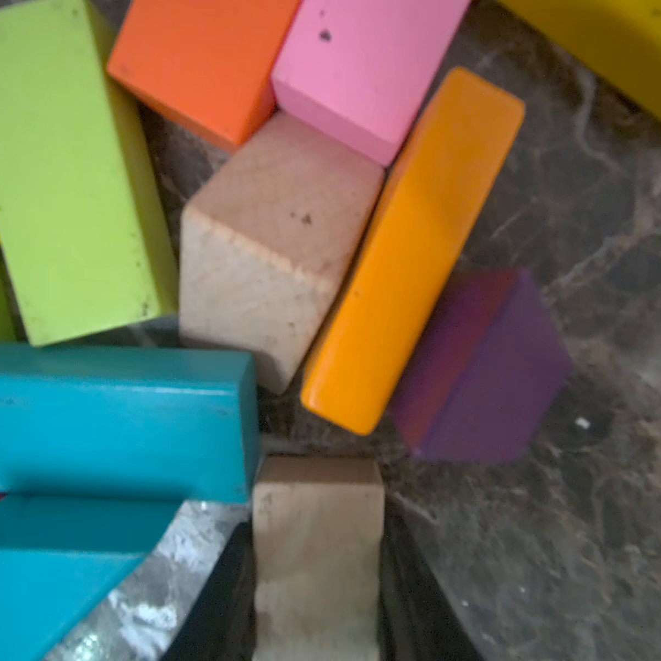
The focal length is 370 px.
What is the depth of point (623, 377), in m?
0.09
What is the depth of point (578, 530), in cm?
9.8
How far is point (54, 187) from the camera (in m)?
0.07
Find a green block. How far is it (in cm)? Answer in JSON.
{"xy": [54, 122], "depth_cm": 7.3}
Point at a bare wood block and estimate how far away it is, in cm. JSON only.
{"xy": [275, 221], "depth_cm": 6.6}
